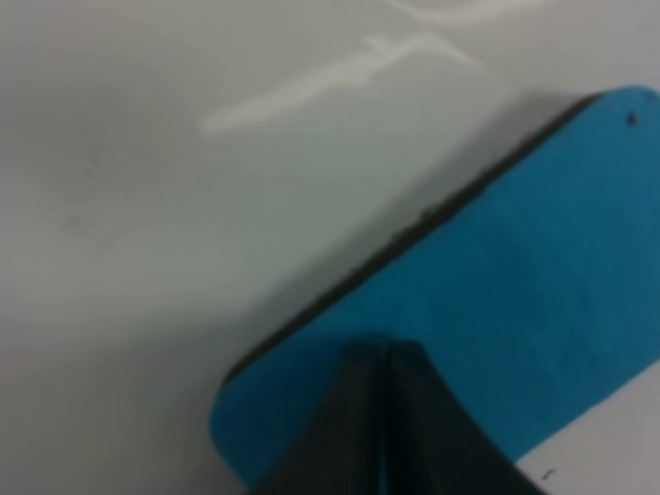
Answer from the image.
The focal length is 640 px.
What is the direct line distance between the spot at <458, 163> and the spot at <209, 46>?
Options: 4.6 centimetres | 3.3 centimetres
4.6 centimetres
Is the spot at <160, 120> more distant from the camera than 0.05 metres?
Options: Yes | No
Yes
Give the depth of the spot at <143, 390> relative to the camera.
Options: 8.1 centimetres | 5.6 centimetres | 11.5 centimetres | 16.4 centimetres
11.5 centimetres
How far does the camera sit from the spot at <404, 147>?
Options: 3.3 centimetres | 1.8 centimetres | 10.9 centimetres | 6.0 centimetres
10.9 centimetres
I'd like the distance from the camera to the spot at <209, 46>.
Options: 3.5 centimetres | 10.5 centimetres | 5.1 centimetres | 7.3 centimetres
10.5 centimetres
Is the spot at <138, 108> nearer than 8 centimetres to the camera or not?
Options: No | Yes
No
